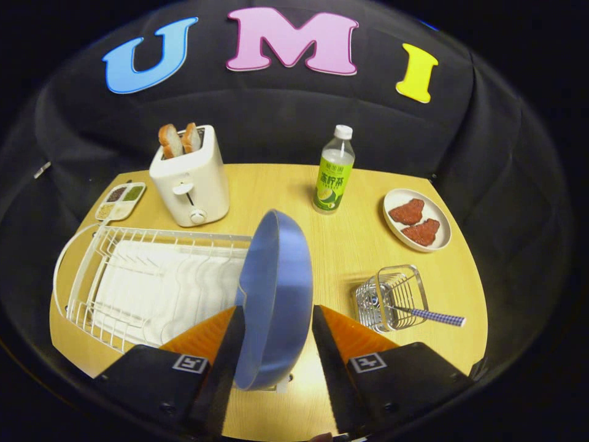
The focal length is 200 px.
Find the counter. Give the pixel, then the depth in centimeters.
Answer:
[265, 184], 50.5 centimeters

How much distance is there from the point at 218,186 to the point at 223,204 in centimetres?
5.2

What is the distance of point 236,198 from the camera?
18.22 inches

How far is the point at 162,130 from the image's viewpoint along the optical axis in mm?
292

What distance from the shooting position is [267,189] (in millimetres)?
492

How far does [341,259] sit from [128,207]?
1.802ft

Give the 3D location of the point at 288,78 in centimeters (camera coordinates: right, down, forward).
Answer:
(-0.7, -44.1, 40.7)

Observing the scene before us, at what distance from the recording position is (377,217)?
1.503 ft

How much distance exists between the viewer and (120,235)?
0.345 meters

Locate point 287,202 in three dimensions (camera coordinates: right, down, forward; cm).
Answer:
(-1.6, -5.0, 46.8)

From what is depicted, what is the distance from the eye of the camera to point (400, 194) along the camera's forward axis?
1.596 feet

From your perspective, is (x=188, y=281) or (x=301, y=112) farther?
(x=301, y=112)

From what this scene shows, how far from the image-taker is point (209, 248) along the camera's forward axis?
34.5 centimetres

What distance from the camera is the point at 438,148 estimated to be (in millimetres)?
636

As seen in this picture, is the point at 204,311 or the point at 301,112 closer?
the point at 204,311

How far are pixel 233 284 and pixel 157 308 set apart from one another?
155 mm

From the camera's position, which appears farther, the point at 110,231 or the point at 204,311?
the point at 110,231

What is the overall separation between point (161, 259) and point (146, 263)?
0.129ft
